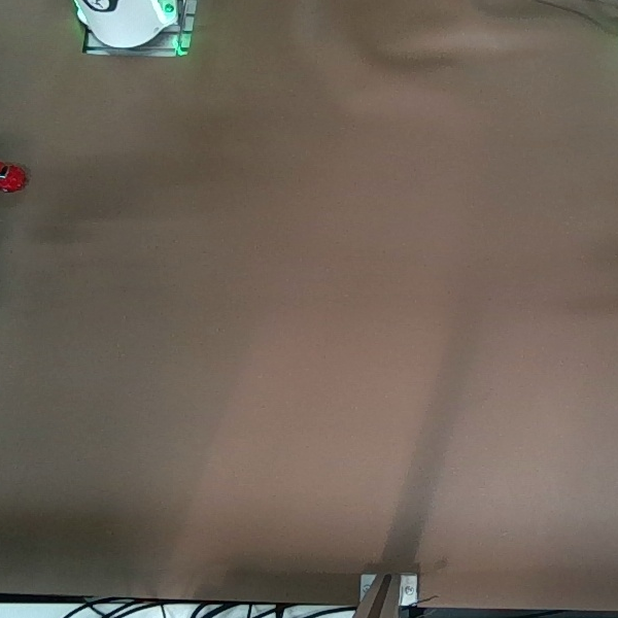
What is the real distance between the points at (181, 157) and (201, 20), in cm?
29.4
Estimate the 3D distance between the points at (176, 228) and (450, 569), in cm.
70.1
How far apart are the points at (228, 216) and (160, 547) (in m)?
0.531
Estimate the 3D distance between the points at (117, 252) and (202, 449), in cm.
36.6
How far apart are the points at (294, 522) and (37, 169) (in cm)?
75.9
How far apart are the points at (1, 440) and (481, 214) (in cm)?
83.9
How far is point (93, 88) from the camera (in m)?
1.227
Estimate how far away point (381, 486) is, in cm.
100.7
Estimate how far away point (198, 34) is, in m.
1.262
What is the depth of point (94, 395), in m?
1.049
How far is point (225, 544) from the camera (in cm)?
97.5
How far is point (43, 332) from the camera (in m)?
1.085
